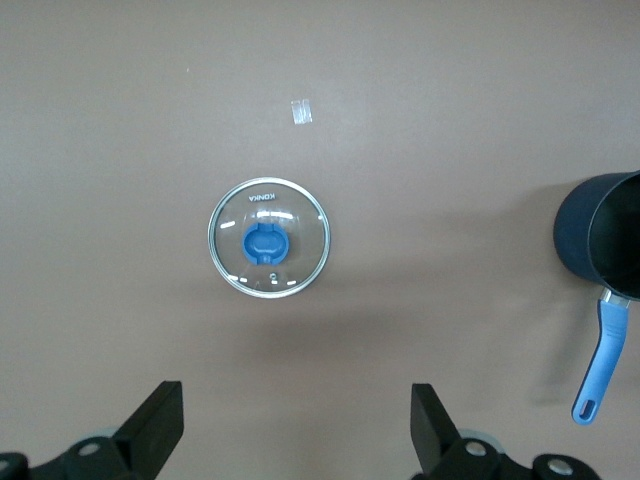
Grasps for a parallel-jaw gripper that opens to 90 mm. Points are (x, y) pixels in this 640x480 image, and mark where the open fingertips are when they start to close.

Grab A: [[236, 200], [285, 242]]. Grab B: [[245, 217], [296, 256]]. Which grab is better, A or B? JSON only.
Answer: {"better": "B", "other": "finger_hits_object"}

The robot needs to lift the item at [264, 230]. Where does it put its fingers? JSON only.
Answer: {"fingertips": [[245, 221], [290, 260]]}

